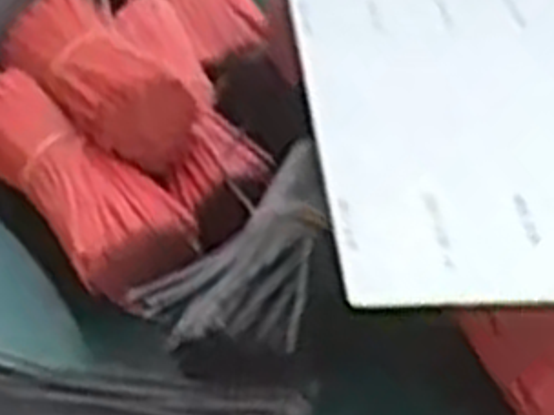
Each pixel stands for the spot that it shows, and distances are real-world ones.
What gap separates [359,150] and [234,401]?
82 mm

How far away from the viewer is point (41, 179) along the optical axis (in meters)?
0.49

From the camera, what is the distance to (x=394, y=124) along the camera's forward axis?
1.398ft

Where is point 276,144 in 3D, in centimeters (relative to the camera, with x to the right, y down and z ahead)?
(0.0, -2.1, 50.1)

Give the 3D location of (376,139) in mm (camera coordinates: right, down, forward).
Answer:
(28, -19, 419)

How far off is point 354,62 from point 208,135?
7.5 cm

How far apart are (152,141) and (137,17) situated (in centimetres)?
9.8

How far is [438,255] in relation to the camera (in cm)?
37.7

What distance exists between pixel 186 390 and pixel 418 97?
4.35 inches

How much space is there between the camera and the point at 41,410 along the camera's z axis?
1.399ft

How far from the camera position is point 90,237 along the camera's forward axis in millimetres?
460

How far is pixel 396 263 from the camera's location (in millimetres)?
373

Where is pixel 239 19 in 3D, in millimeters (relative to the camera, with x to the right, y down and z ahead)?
(-15, -75, 583)

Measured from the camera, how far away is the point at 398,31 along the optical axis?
1.567 feet

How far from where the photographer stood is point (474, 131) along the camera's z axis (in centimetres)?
42.4

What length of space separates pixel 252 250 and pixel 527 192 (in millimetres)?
93

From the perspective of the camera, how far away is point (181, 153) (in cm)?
50.1
